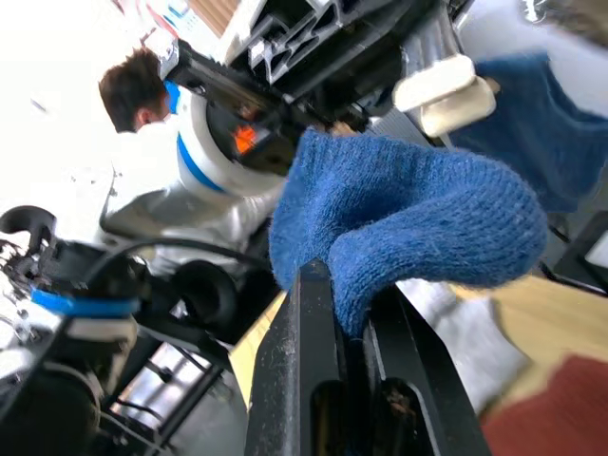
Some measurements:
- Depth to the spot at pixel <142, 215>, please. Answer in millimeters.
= 216
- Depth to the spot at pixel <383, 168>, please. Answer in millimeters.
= 92
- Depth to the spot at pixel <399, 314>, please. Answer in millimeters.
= 67
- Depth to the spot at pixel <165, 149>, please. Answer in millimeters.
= 200
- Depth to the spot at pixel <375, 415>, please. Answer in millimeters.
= 60
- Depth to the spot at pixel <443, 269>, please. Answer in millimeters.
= 63
